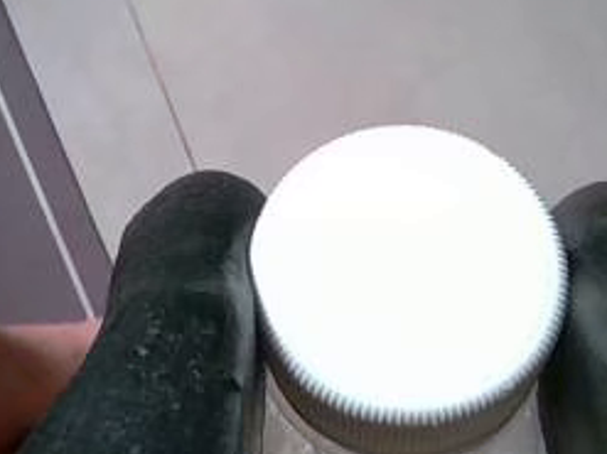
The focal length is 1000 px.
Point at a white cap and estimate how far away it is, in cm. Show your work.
Pixel: (406, 256)
Edge pixels: (383, 129), (443, 453)
Span in pixels = √((443 - 383)² + (453 - 129)²) = 330 px
Real span ≈ 2.9 cm
Distance = focal length × real span / span in pixels = 1000 × 2.9 / 330 = 8.8 cm
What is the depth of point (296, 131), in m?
0.697
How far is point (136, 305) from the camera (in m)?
0.073
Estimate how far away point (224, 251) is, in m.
0.082
